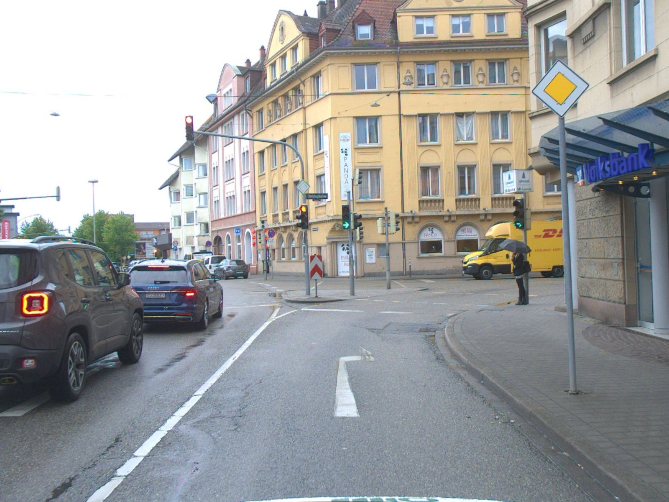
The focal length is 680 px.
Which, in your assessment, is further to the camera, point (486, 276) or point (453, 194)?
point (453, 194)

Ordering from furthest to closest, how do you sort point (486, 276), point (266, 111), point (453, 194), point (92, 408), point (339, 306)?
point (266, 111) > point (453, 194) > point (486, 276) > point (339, 306) > point (92, 408)

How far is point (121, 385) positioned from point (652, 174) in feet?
27.1

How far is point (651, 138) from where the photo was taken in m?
8.62

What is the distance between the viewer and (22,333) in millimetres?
6510

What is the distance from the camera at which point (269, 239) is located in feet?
154

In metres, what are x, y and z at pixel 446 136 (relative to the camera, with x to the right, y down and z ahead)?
(7.10, -6.92, 42.59)

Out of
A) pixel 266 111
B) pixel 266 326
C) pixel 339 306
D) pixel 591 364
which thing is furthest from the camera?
pixel 266 111

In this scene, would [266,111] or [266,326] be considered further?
[266,111]

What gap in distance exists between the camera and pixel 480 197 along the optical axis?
42.6 metres

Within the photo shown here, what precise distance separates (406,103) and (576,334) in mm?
32970

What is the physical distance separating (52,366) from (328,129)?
37996 mm

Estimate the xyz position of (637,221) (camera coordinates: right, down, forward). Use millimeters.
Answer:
(5494, -516, 12127)

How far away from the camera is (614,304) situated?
12.8 meters

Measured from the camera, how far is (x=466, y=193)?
146ft

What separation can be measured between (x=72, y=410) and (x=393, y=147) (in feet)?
123

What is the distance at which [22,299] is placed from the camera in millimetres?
6603

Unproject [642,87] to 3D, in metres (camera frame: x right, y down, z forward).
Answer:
(5.25, -2.66, 11.39)

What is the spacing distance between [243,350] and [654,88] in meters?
7.83

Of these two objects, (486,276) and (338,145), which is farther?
(338,145)

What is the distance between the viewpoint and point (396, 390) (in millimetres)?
7471

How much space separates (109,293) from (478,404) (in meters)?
4.63

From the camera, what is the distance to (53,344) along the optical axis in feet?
21.8
